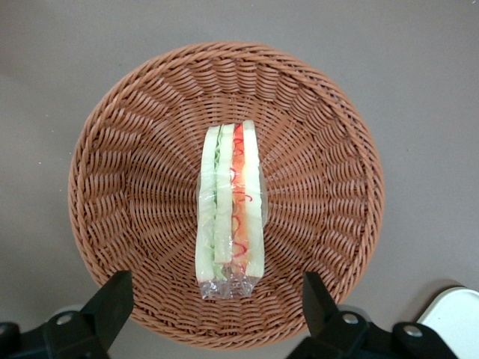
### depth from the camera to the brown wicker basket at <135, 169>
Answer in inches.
12.1

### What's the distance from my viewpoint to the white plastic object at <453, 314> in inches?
13.5

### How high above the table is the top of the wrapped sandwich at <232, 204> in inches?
5.4

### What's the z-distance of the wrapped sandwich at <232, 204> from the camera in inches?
8.9

